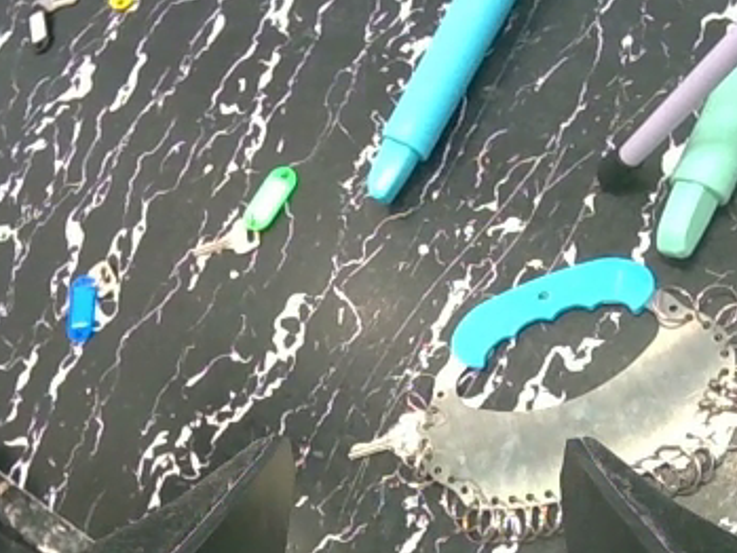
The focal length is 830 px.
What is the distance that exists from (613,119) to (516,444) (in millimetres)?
198

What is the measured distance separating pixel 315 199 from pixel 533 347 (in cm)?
18.5

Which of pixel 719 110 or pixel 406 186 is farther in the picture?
pixel 406 186

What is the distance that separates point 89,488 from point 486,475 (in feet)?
0.910

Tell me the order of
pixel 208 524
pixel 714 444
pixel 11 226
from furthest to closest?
pixel 11 226, pixel 714 444, pixel 208 524

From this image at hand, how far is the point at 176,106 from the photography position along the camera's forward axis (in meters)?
0.646

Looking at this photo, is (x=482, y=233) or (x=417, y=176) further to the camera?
(x=417, y=176)

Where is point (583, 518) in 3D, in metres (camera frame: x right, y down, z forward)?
(0.034, 0.038, 0.126)

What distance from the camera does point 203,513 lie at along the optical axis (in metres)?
0.103

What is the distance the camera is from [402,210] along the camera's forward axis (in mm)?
522

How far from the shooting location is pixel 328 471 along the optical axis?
1.574 ft

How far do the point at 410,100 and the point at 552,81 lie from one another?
8.7 centimetres

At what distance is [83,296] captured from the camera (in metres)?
0.615

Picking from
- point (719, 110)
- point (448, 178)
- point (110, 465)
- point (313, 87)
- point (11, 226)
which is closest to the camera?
point (719, 110)

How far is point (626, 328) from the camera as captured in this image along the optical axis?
1.419 ft

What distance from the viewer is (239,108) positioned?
616 mm

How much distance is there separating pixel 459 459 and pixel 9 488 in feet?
1.102

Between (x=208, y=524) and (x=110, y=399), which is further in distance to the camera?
(x=110, y=399)

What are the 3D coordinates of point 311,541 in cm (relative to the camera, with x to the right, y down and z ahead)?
(-3.3, 15.2, 46.9)

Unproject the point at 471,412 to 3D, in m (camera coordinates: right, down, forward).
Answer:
(0.057, 0.075, 0.451)

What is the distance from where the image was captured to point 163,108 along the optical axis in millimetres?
651

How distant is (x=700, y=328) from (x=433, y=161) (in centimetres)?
19.7

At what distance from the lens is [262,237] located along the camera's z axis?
56.4cm
